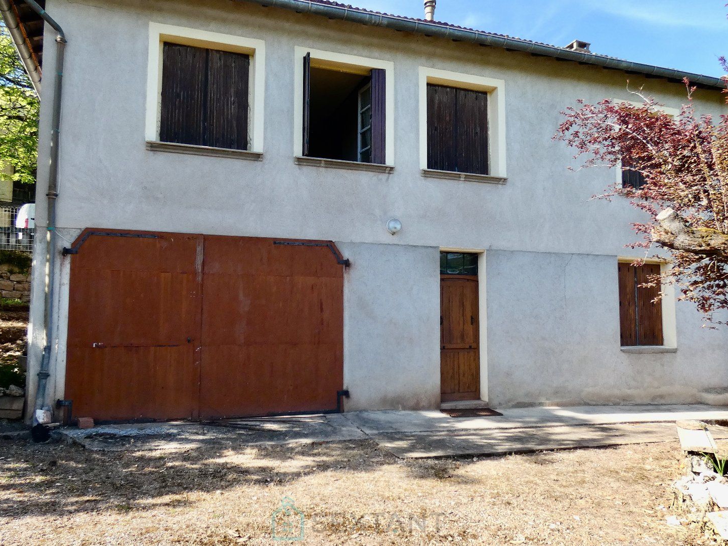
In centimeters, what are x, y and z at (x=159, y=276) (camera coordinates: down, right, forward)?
(4, -254, 688)

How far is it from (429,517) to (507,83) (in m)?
6.97

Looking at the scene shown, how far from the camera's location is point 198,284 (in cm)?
702

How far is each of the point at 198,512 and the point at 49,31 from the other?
5986 millimetres

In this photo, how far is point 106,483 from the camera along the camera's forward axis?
4605mm

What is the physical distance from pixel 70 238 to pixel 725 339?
1034 centimetres

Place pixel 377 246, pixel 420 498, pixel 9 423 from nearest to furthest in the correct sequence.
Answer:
1. pixel 420 498
2. pixel 9 423
3. pixel 377 246

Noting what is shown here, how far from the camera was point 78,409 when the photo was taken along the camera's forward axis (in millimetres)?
6473

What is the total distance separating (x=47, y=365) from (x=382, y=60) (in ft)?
19.7

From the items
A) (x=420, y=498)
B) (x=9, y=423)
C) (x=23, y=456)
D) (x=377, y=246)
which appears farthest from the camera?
(x=377, y=246)

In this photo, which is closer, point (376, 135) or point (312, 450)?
point (312, 450)

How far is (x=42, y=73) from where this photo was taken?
22.5 feet

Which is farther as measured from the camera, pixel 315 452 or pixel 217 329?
pixel 217 329

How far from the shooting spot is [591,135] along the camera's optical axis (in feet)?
18.0

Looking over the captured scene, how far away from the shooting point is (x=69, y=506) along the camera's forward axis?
160 inches

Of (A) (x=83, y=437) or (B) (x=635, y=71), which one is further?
(B) (x=635, y=71)

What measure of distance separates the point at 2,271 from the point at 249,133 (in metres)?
8.44

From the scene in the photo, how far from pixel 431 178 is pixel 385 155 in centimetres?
78

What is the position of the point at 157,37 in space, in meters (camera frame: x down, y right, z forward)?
(-3.02, -2.65, 7.08)

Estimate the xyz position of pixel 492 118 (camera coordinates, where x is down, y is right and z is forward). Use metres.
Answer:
(-2.46, 2.04, 8.88)

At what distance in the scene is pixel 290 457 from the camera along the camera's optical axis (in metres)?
5.49

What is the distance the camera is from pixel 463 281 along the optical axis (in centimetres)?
849

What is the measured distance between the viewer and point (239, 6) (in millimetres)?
7396
